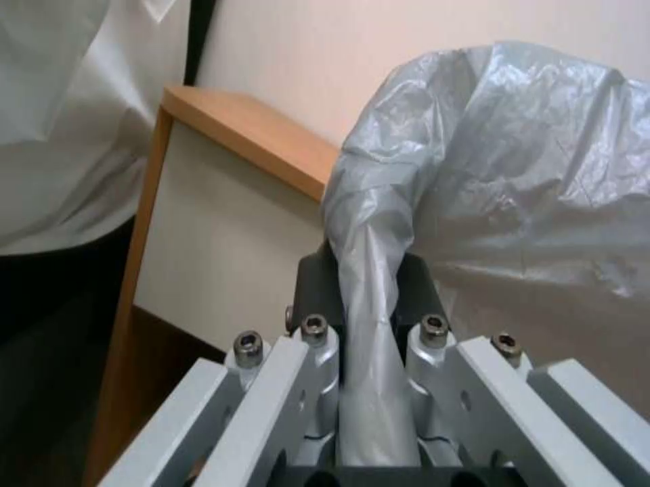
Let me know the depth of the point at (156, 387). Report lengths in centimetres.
50.3 centimetres
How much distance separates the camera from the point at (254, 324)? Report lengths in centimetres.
32.7 centimetres
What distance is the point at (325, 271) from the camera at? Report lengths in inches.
4.9 inches
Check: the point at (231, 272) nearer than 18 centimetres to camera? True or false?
False
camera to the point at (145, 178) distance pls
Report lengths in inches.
11.9 inches
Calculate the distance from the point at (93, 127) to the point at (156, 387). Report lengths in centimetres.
31.7 centimetres
